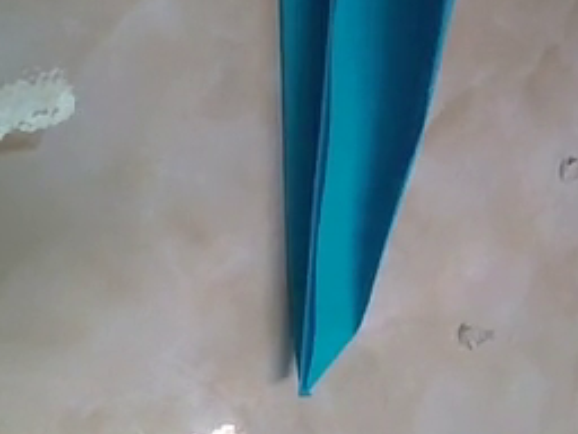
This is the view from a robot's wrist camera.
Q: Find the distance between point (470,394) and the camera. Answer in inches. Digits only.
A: 7.4
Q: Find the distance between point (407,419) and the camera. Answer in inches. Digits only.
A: 6.9
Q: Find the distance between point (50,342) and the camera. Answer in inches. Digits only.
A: 5.0
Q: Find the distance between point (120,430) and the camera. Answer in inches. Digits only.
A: 5.3
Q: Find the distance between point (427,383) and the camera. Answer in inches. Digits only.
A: 7.1
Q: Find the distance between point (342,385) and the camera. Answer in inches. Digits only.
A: 6.5
